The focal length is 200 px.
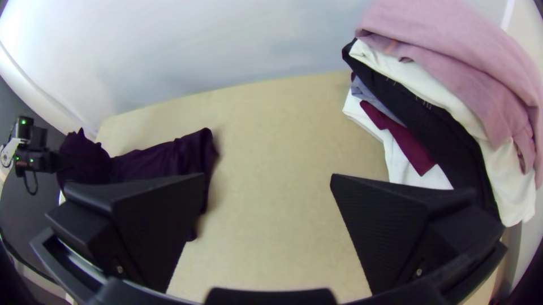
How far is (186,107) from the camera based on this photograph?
1.449ft

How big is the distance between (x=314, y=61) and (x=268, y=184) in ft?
1.022

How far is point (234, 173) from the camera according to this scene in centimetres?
32.3

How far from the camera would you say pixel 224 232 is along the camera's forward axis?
276 mm

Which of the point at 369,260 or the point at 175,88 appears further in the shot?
the point at 175,88

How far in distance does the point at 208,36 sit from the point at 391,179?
1.494 feet

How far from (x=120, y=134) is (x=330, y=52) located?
0.671 metres

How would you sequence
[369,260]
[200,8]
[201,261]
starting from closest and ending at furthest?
[369,260], [201,261], [200,8]

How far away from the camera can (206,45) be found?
41.9cm

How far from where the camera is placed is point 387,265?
0.165ft

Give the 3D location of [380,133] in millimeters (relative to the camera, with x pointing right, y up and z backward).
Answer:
(158, -6, -253)

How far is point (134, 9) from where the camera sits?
30.0 centimetres

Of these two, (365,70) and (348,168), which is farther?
(348,168)

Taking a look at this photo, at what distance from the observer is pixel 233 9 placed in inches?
13.28

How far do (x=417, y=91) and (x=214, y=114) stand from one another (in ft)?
1.198

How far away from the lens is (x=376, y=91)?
0.213 m

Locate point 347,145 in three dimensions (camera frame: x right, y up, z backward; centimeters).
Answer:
(11.8, -2.5, -29.0)

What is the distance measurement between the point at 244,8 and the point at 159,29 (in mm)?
217

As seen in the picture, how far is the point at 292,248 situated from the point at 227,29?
0.435 m

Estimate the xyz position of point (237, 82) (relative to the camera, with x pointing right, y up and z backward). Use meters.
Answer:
(-0.096, 0.131, -0.521)

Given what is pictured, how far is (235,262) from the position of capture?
24.7cm

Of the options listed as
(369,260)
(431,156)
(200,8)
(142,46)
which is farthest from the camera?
(142,46)

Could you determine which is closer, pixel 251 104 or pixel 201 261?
pixel 201 261
